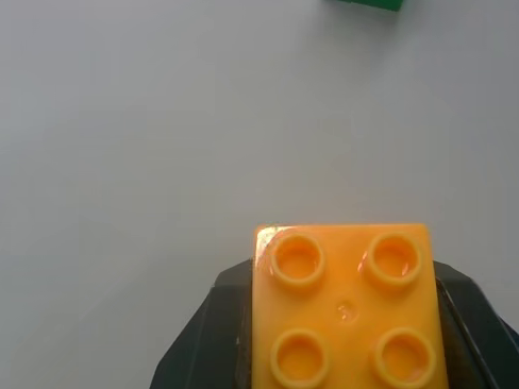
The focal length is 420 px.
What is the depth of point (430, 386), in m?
0.07
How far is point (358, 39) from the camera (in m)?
0.15
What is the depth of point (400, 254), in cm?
7.7
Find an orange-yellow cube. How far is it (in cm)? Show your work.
Position in the image: (348, 328)
Edge pixels: (252, 317), (438, 317)
Size in the image = 438 - 252 = 186 px
Actual size ~ 3.3 cm
Depth = focal length * actual size / size in the image = 420 * 3.3 / 186 = 7.5 cm
